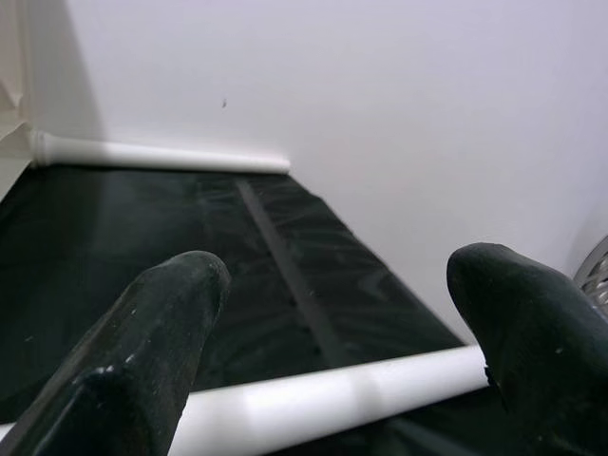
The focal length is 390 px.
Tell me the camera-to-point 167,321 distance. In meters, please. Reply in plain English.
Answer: Maybe 0.067 metres.
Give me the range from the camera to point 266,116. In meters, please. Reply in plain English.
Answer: I'd estimate 0.661 metres.
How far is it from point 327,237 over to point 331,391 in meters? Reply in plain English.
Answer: Straight line: 0.249 metres.
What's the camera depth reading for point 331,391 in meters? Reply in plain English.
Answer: I'd say 0.214 metres.
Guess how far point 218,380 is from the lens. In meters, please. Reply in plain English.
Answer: 0.215 metres or so.
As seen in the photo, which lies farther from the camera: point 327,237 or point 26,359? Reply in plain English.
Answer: The farther one is point 327,237.
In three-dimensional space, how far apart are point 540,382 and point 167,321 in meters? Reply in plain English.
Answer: Around 0.065 metres, point to point.
